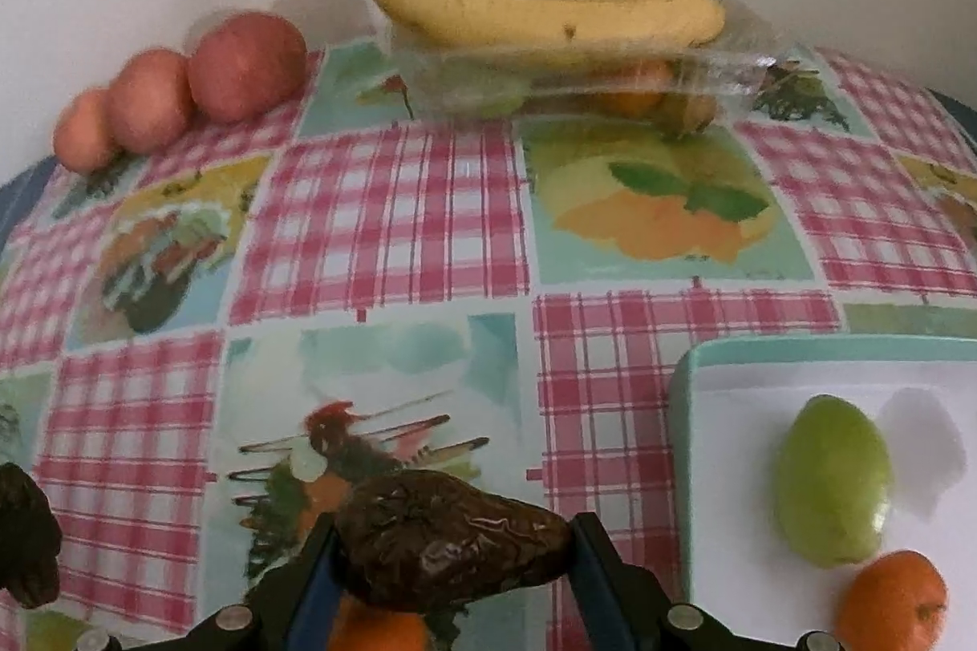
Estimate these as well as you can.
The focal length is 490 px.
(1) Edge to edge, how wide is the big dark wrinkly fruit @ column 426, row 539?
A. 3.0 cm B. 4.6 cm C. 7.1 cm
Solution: A
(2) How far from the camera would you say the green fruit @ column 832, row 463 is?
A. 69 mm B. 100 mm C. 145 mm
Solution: B
